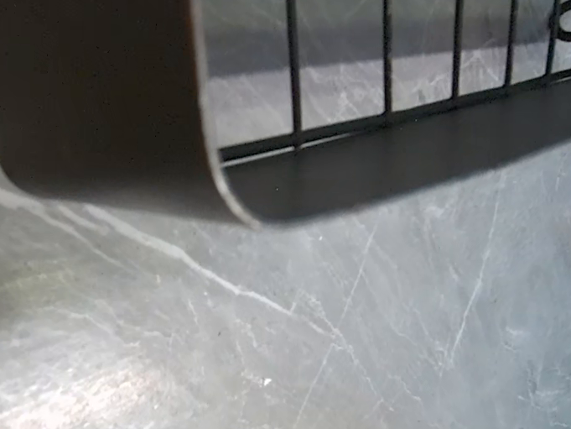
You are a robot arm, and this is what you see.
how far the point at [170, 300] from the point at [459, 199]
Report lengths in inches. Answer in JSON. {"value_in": 6.0}
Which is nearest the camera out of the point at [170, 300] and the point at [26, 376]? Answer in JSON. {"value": "point at [26, 376]"}
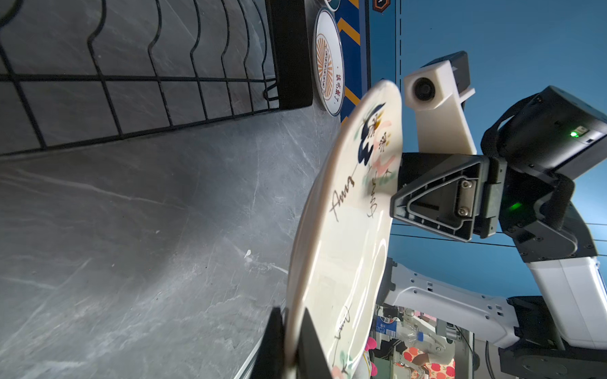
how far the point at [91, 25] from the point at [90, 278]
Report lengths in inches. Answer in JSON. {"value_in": 6.0}
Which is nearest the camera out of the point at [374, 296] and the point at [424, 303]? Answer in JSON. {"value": "point at [374, 296]"}
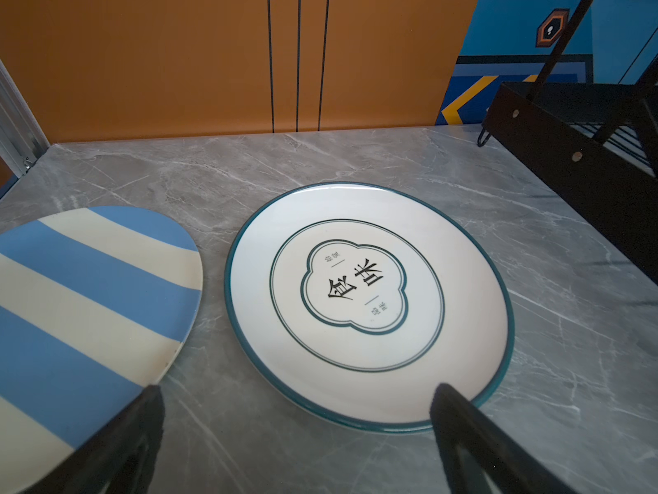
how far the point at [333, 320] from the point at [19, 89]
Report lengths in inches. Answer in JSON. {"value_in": 18.4}
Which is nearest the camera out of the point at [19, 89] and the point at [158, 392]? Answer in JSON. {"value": "point at [158, 392]"}
